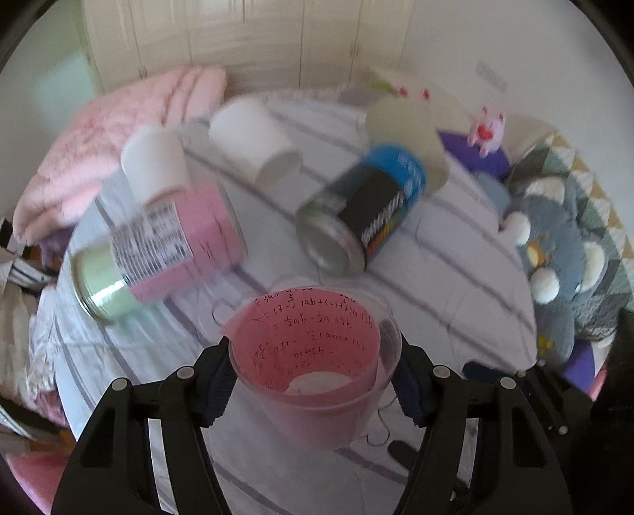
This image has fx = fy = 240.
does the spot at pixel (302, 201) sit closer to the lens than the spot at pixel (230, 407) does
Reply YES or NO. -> NO
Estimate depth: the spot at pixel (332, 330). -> 0.116m
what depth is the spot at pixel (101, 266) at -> 0.116m
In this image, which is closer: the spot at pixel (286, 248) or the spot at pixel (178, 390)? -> the spot at pixel (178, 390)
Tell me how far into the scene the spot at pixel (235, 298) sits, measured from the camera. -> 0.176m
